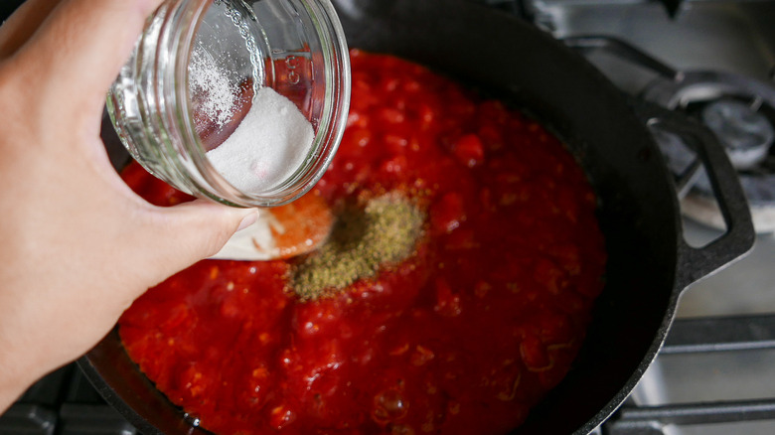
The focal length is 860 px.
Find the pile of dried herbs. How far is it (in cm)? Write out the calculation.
Location: (360, 246)
Edges: (293, 292), (416, 207)
Size in pixels = √((416 - 293)² + (292 - 207)²) = 150 px
Physical size ≈ 8.6 cm
Depth = focal length · physical size / size in pixels = 860 · 8.6 / 150 = 49.3 cm
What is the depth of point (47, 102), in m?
0.320
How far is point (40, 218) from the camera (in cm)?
32.7
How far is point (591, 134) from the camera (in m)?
0.539
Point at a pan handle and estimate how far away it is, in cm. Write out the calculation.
Location: (722, 194)
Edges: (683, 114), (726, 263)
Size in pixels = √((726 - 683)² + (263 - 114)²) = 155 px
Physical size ≈ 8.2 cm
Depth = focal length · physical size / size in pixels = 860 · 8.2 / 155 = 45.5 cm
